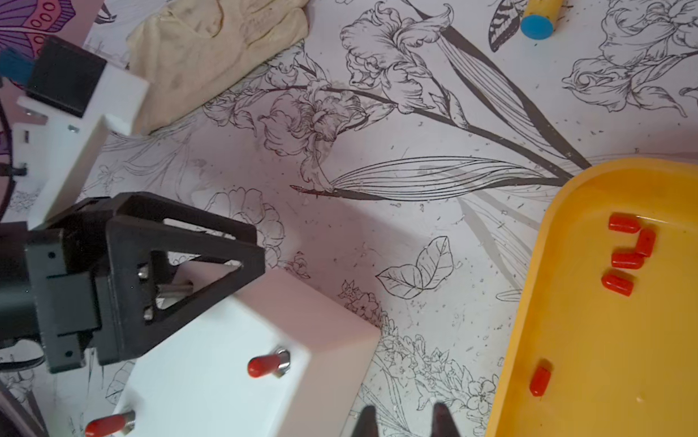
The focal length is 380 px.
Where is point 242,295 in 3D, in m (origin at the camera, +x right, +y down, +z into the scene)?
(-0.062, 0.044, 0.245)

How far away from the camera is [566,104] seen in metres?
0.27

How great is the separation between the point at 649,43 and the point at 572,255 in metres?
0.16

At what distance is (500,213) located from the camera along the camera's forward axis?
0.915ft

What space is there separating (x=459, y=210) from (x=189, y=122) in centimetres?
31.0

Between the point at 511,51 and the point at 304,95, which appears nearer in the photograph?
the point at 511,51

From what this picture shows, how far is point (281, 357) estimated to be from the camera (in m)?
0.21

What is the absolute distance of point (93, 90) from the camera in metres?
0.21

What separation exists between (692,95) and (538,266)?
171mm

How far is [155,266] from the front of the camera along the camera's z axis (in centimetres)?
23.1

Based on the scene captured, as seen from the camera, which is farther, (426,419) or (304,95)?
(304,95)

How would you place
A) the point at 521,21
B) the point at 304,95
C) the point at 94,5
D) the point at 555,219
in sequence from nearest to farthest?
the point at 555,219, the point at 521,21, the point at 304,95, the point at 94,5

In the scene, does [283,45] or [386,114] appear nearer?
[386,114]

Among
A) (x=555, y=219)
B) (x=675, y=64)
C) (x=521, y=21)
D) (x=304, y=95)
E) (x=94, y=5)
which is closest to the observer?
(x=555, y=219)

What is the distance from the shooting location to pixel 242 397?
8.71 inches

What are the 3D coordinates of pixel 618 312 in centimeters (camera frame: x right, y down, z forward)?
(17.9, 5.8, 23.2)

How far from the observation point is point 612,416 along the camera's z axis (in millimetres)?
225

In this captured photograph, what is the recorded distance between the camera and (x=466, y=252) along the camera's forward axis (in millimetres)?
286

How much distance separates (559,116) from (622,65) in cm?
5.6

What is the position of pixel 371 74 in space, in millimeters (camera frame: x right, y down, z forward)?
(23, -124, 350)

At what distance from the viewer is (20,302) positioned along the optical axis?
8.24 inches

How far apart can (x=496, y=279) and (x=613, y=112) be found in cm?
14.3

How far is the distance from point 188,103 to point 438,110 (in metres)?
0.28
